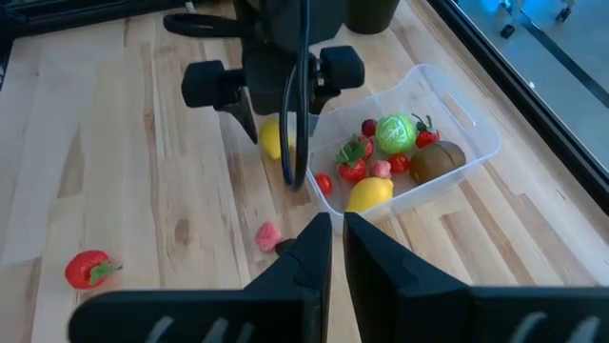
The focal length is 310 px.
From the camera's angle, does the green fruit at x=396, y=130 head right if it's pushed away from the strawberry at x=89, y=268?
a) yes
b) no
a

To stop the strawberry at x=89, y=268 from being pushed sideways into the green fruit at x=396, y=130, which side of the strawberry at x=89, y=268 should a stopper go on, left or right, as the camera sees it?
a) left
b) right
b

